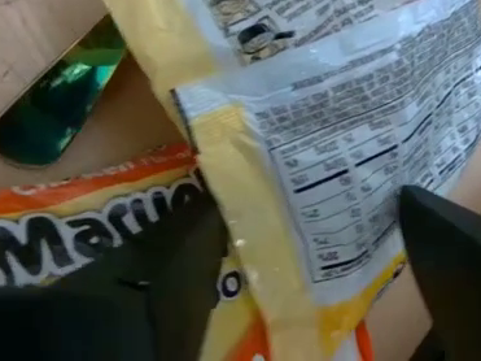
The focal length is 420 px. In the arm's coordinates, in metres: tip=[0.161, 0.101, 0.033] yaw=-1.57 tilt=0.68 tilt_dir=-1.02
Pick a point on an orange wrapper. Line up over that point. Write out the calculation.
Orange wrapper: pixel (23, 233)
Going straight down, the gripper lands at: (310, 200)
Gap right in the picture ≈ -0.064 m
Gap up in the picture ≈ -0.002 m
Picture right, in the arm's axes = (cos(yaw), sin(yaw)) = (cos(-1.57), sin(-1.57)) = (0.001, -1.000)
Picture up, in the arm's axes = (-sin(yaw), cos(yaw)) = (1.000, 0.001)
Move = gap right * picture right + gap up * picture up = -0.064 * (0.001, -1.000) + (-0.002) * (1.000, 0.001) = (-0.002, 0.064) m
Target = tip + move = (0.161, 0.101) + (-0.002, 0.064) = (0.159, 0.165) m
Length of the move = sqrt((-0.002)^2 + 0.064^2) = 0.064 m
Already lined up (within 0.02 m)? 0.064 >= 0.02, so no
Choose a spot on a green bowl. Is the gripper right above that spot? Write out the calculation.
Green bowl: pixel (55, 104)
Going straight down, the gripper lands at: (310, 200)
Gap right in the picture ≈ -0.055 m
Gap up in the picture ≈ 0.025 m
Picture right, in the arm's axes = (cos(yaw), sin(yaw)) = (cos(-1.57), sin(-1.57)) = (0.001, -1.000)
Picture up, in the arm's axes = (-sin(yaw), cos(yaw)) = (1.000, 0.001)
Move = gap right * picture right + gap up * picture up = -0.055 * (0.001, -1.000) + 0.025 * (1.000, 0.001) = (0.025, 0.055) m
Target = tip + move = (0.161, 0.101) + (0.025, 0.055) = (0.186, 0.156) m
Length of the move = sqrt(0.025^2 + 0.055^2) = 0.060 m
Lined up (within 0.02 m)? 0.060 >= 0.02, so no
